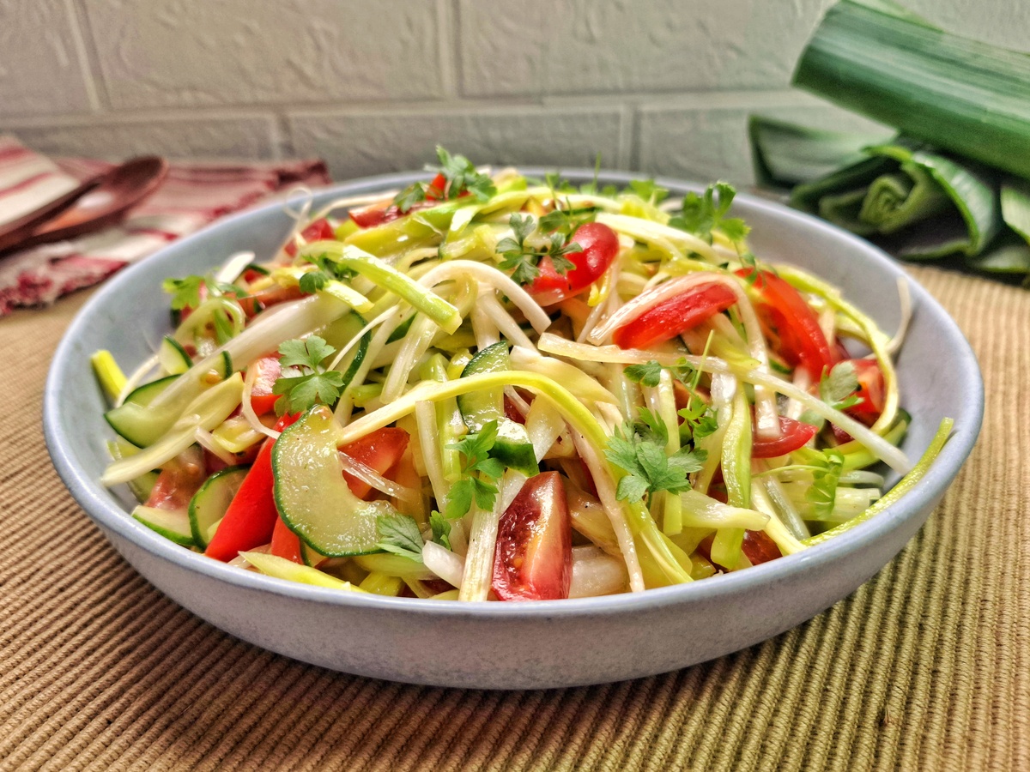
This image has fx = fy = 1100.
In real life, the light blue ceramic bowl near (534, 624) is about twenty centimetres long.
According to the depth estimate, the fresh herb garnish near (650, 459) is twenty-eight centimetres from the camera.
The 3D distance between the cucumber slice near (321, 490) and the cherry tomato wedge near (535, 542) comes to six centimetres.
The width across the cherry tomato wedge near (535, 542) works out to two centimetres.
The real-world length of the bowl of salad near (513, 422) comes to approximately twenty-six centimetres.
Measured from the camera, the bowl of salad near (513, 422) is twenty-nine centimetres away.
